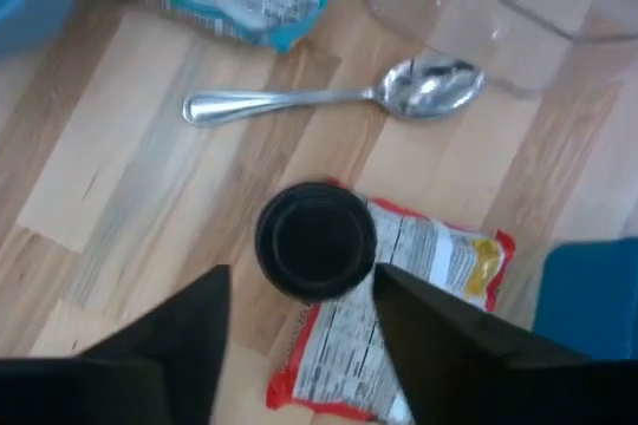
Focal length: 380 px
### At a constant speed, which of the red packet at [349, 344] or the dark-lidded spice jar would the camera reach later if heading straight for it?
the red packet

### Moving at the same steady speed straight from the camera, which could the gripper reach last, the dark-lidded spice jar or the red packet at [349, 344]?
the red packet

